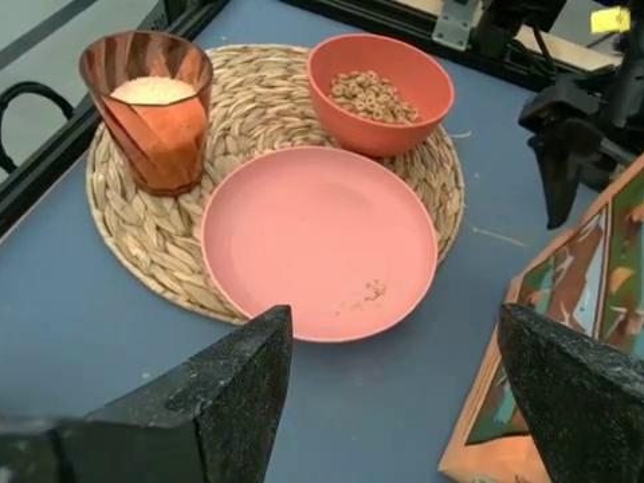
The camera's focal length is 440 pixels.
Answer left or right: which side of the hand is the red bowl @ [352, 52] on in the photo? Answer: left
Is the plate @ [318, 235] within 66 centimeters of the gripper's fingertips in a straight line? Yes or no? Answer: Yes
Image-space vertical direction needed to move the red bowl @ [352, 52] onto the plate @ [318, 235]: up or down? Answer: down
